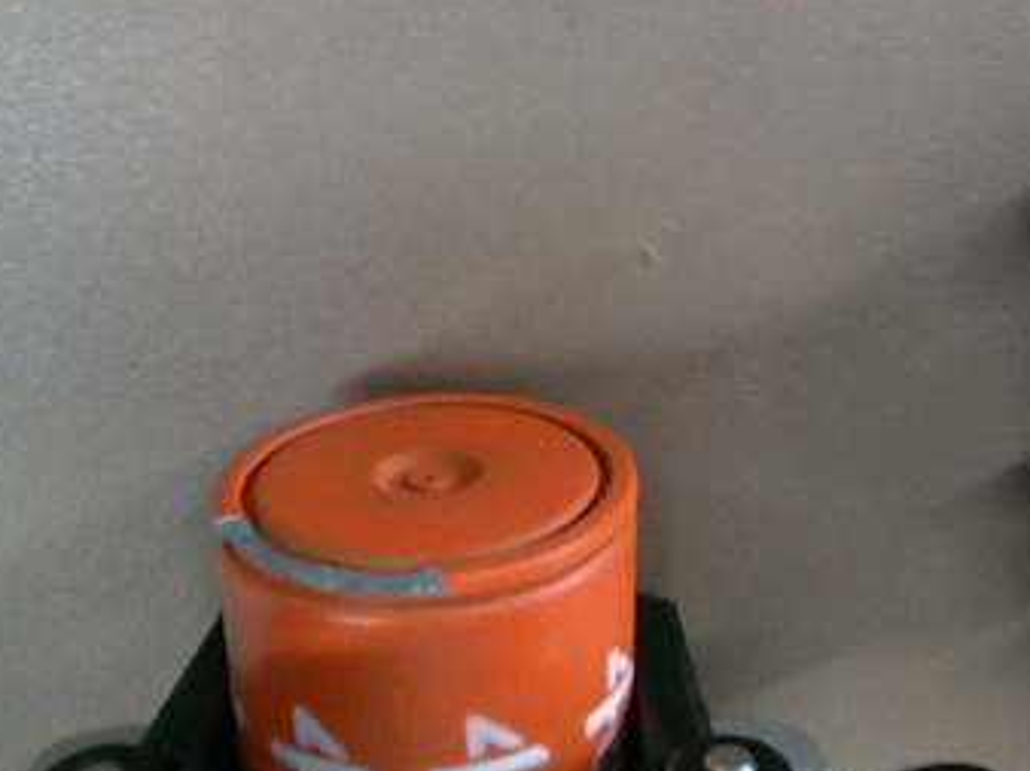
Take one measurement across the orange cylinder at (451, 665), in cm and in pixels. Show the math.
Real size ≈ 4.2 cm
Edges: (230, 665), (635, 665)
Size in pixels = 635 − 230 = 405 px
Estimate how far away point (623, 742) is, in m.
0.13
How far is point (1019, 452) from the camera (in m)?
0.15
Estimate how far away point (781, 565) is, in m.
0.15
